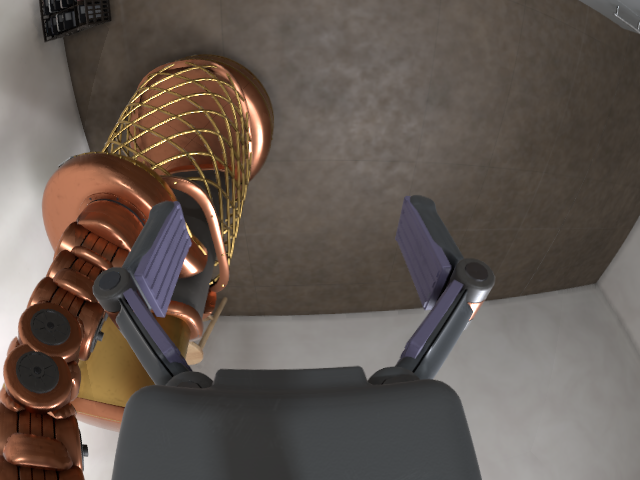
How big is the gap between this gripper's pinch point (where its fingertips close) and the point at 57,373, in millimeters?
340

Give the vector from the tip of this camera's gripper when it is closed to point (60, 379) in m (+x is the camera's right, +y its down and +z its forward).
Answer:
(-0.279, 0.166, 0.104)

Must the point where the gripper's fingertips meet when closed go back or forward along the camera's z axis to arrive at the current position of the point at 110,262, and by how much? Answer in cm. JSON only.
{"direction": "forward", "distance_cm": 29.9}

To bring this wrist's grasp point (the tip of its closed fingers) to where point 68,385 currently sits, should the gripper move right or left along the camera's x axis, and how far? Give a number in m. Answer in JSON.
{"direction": "left", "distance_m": 0.270}

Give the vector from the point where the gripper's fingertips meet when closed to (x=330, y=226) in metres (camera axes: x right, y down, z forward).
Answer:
(0.064, -0.057, 1.407)

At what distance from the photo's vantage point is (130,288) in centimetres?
8.7

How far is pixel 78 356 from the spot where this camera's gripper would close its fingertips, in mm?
392

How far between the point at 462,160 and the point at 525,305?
148.6 cm

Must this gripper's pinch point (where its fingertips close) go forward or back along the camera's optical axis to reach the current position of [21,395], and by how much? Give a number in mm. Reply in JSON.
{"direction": "forward", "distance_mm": 51}

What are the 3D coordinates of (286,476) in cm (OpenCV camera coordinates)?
(-0.5, 3.8, 4.0)

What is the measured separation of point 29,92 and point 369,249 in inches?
68.53

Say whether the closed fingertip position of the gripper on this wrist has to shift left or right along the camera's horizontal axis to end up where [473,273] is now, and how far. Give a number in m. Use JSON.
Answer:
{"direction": "right", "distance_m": 0.062}

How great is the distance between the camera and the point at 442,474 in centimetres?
4.0

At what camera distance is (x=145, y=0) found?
780mm

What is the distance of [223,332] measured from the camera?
1.88 meters

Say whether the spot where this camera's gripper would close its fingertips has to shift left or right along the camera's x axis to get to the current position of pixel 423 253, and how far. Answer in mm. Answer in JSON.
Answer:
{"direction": "right", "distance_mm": 51}

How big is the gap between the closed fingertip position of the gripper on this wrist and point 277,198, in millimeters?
1305

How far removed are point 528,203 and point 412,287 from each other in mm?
891

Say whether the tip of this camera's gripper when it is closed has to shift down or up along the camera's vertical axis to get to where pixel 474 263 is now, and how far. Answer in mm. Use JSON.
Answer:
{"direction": "down", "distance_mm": 17}

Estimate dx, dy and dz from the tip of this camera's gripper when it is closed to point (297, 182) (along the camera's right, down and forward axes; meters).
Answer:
(-0.088, -0.246, 1.232)
